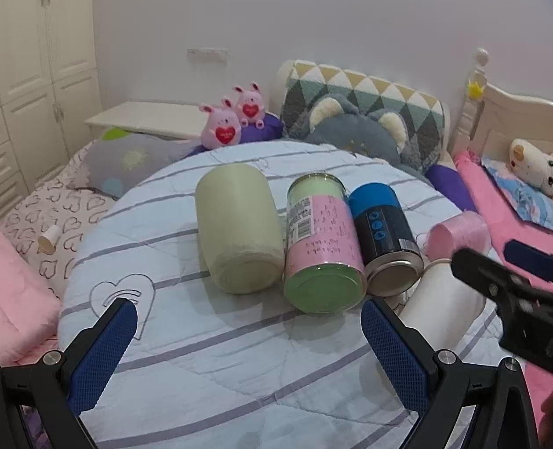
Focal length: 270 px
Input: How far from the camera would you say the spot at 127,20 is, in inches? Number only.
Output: 43.3
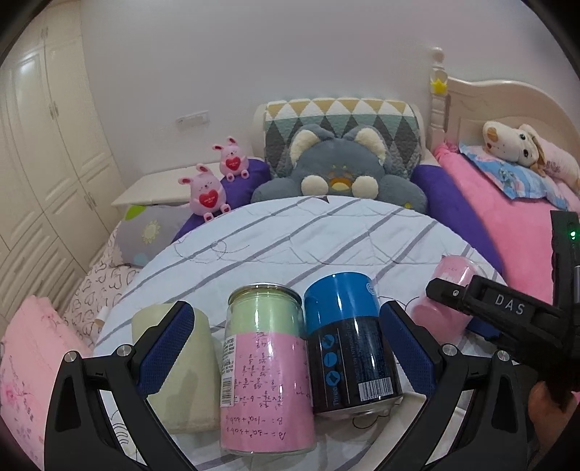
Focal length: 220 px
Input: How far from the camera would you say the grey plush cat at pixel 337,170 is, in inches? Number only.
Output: 29.0
